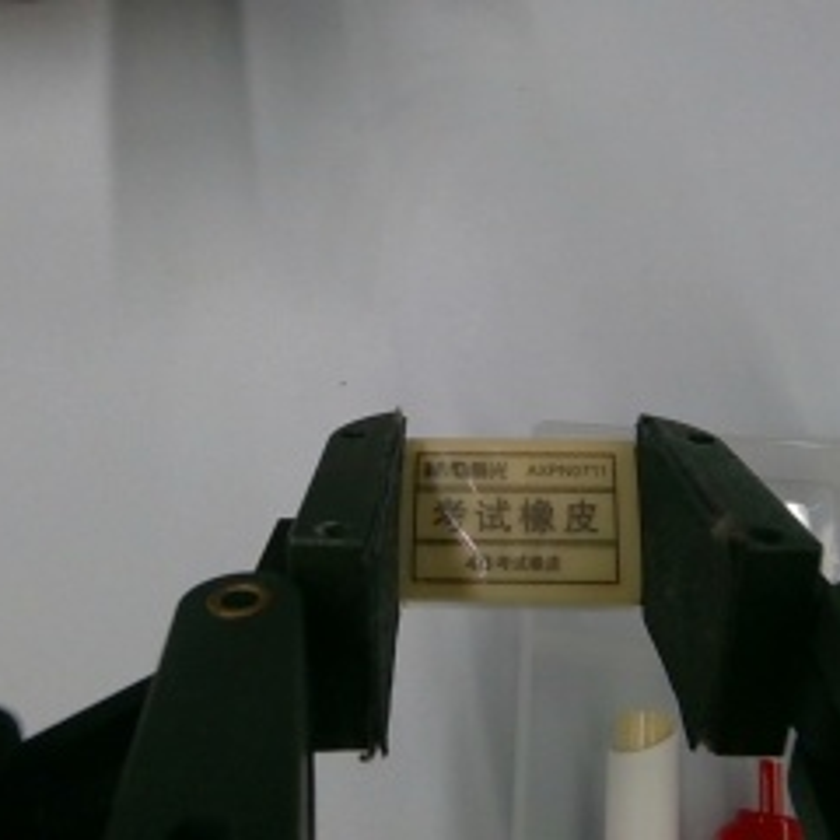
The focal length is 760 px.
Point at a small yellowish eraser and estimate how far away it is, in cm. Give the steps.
Location: (519, 530)
Opposite edges: (519, 442), (519, 603)
Span in pixels = 603 - 442 = 161 px
Actual span ~ 1.8 cm
Distance from the camera = focal length * actual span / span in pixels = 760 * 1.8 / 161 = 8.5 cm
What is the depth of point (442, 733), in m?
0.152
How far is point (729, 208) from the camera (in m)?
0.202
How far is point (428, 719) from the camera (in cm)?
15.3
